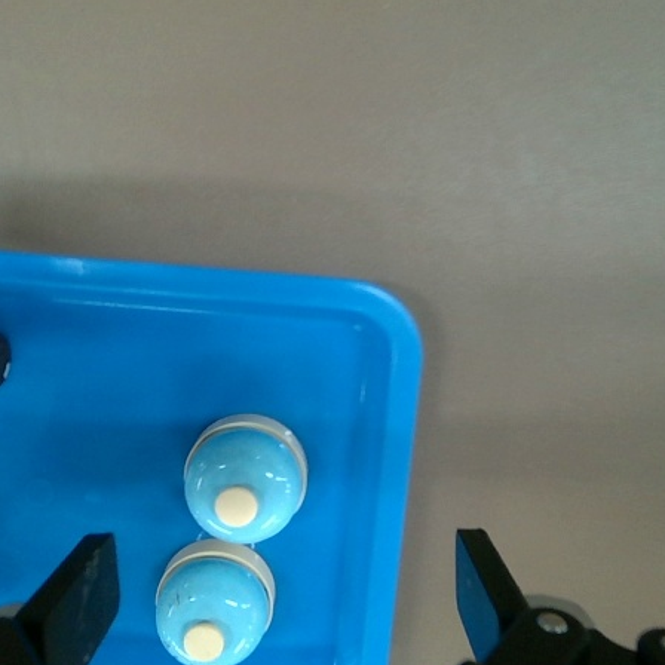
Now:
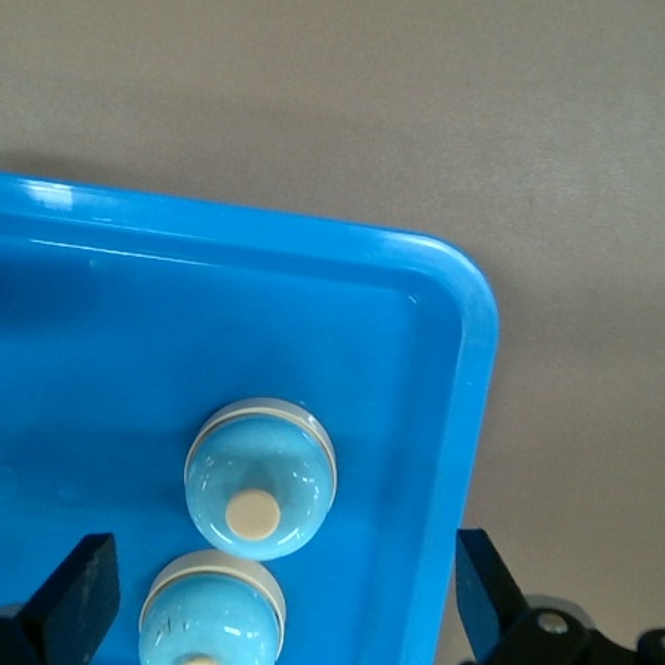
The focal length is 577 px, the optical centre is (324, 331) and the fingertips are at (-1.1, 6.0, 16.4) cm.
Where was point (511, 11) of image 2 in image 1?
[422, 96]
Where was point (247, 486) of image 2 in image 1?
[231, 485]
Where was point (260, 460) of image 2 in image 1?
[241, 465]
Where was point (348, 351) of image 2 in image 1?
[309, 372]
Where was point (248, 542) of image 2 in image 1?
[235, 529]
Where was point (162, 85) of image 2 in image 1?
[150, 173]
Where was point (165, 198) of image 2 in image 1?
[156, 265]
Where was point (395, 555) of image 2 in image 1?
[359, 533]
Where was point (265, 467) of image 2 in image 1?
[246, 469]
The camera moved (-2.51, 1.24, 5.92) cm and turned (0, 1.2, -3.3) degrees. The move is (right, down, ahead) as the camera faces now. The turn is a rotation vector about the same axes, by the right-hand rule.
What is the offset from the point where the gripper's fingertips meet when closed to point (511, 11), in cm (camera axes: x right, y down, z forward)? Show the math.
Same point in image 1: (422, 96)
Lens distortion: small
Without the rotation = (422, 96) rotated by (0, -1.2, 3.3) degrees = (423, 103)
Parallax in y = 103 − 11 = 92 px
Pixels from centre = 103 − 331 = -228 px
Depth = (focal length × move down − pixels from centre × move ahead) ÷ parallax = (577 × 1.24 − (-228) × 5.92) ÷ 92 = (715.48 − (-1349.76)) ÷ 92 = 2065.24 ÷ 92 = 22.4 cm
Right of the camera ≈ 7.4 cm
Down from the camera ≈ -12.6 cm
From the fingertips = (right, down, depth) − fingertips = (7.4, -12.6, 22.4) − (-1.1, 6.0, 16.4) = (8.5, -18.6, 6.0) cm
Would closing now pinch that exact spot? no
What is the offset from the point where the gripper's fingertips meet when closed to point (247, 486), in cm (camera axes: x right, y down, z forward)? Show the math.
Same point in image 1: (231, 485)
Lens distortion: small
Without the rotation = (231, 485) rotated by (0, -1.2, 3.3) degrees = (210, 480)
Parallax in x = 210 − 247 = -37 px
Pixels from centre = 210 − 324 = -114 px
Depth = (focal length × move right − pixels from centre × move ahead) ÷ parallax = (577 × (-2.51) − (-114) × 5.92) ÷ (-37) = (-1448.27 − (-674.88)) ÷ (-37) = -773.39 ÷ (-37) = 20.9 cm
Right of the camera = (x − centre x) × depth ÷ focal length = (247 − 324) × 20.9 ÷ 577 = -2.8 cm
Down from the camera = (y − centre y) × depth ÷ focal length = (486 − 331) × 20.9 ÷ 577 = 5.6 cm
From the fingertips = (right, down, depth) − fingertips = (-2.8, 5.6, 20.9) − (-1.1, 6.0, 16.4) = (-1.7, -0.4, 4.5) cm
Would closing now pinch that exact spot? no
